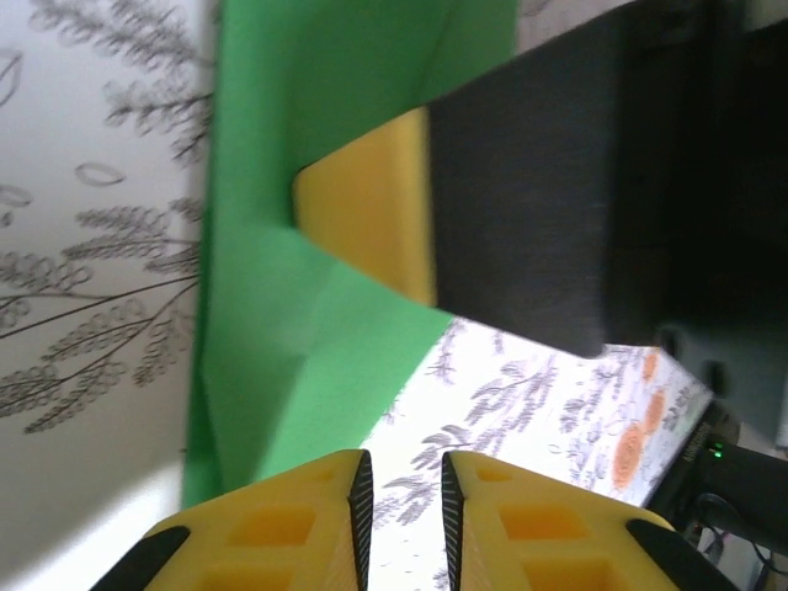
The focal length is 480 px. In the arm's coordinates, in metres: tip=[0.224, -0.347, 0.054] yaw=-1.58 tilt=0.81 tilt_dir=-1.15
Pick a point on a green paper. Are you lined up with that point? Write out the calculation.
Green paper: pixel (308, 350)
Where the gripper would land if it went straight down: (302, 419)
Error right in the picture ≈ 0.002 m
Error up in the picture ≈ 0.017 m
Picture right, in the arm's axes = (cos(yaw), sin(yaw)) = (cos(-1.58), sin(-1.58)) = (-0.009, -1.000)
Picture up, in the arm's axes = (-sin(yaw), cos(yaw)) = (1.000, -0.009)
Move = error right × picture right + error up × picture up = 0.002 × (-0.009, -1.000) + 0.017 × (1.000, -0.009) = (0.017, -0.002) m
Goal = tip + move = (0.224, -0.347) + (0.017, -0.002) = (0.241, -0.349) m
Length of the move = √(0.017² + (-0.002)²) = 0.017 m
Lined up (within 0.02 m)? 0.017 < 0.02, so yes
